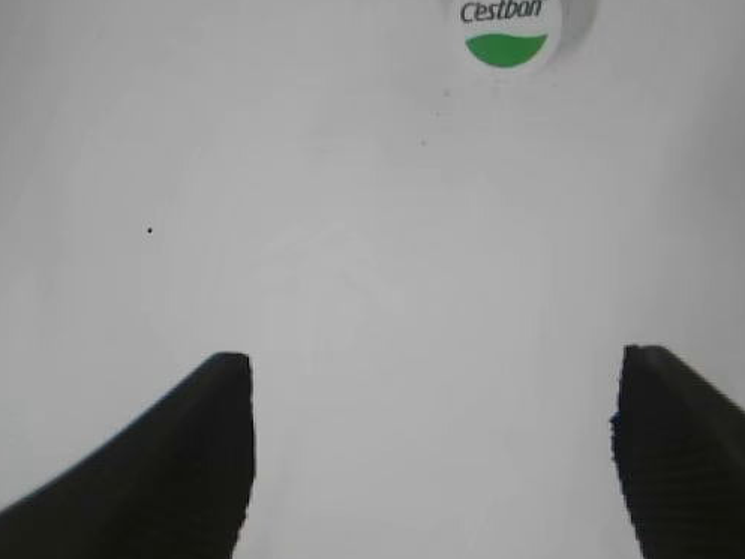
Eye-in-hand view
Specify the displacement of the fingertips to the cap at x=507, y=14, resolved along the gripper's left-right, up-down and forward-back axes.
A) 2.0 centimeters to the right, 5.1 centimeters up, 9.3 centimeters forward B) 2.0 centimeters to the right, 5.1 centimeters down, 9.3 centimeters forward
A
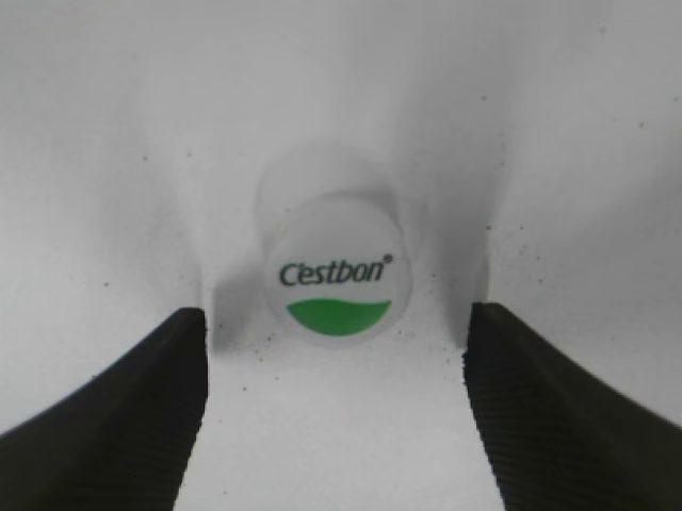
Specify the displacement of the fingertips to the cap at x=333, y=276, resolved along the gripper's left-right, up-down and forward-back axes.
A) 0.1 centimeters to the left, 2.6 centimeters up, 1.3 centimeters back B) 0.1 centimeters to the left, 2.6 centimeters down, 1.3 centimeters back
A
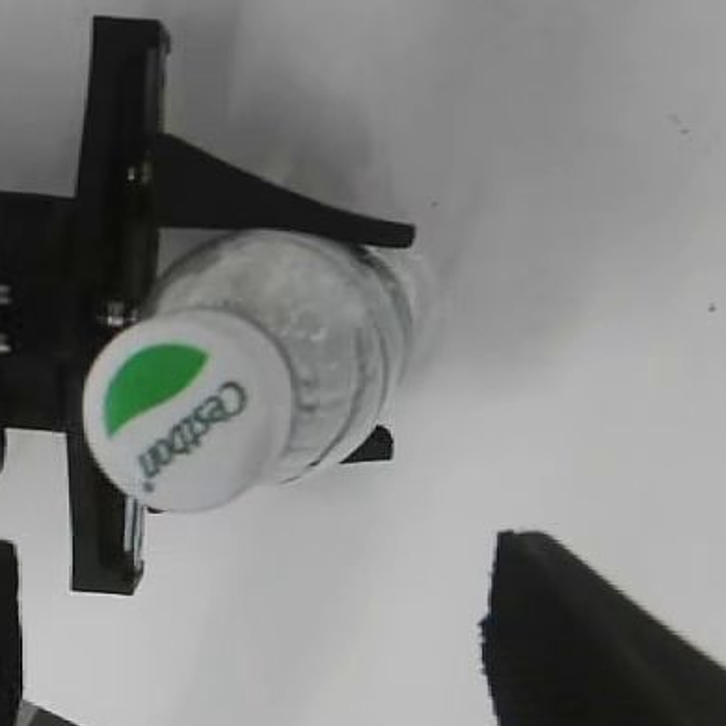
Specify the displacement of the fingertips to the cap at x=174, y=408, resolved along the gripper's left-right, up-down and forward-back axes. [cm]
1.2 centimeters to the left, 1.8 centimeters up, 2.4 centimeters forward
